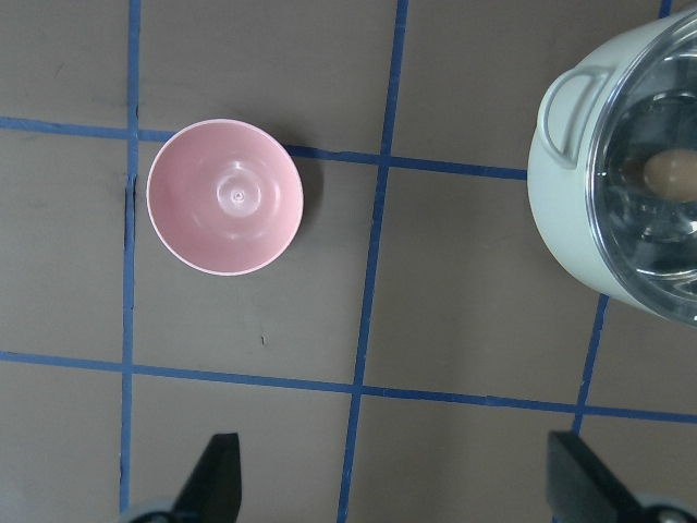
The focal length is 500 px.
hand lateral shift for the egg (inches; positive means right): 10.1
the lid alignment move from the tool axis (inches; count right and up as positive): 9.5, 3.9
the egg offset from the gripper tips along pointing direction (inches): 10.9
